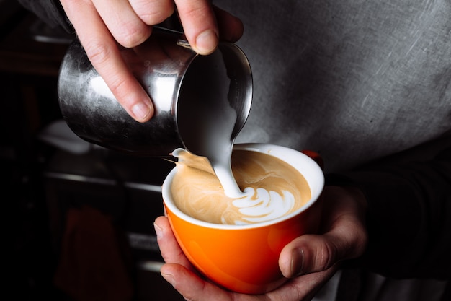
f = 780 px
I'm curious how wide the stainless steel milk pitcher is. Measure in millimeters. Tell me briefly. Something like 76 millimetres.
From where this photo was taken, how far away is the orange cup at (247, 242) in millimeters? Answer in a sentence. The depth is 456 millimetres.
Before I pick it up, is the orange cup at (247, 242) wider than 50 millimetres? Yep
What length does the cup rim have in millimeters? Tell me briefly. 103 millimetres, roughly.
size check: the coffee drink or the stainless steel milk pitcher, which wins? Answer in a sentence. The stainless steel milk pitcher is the larger one.
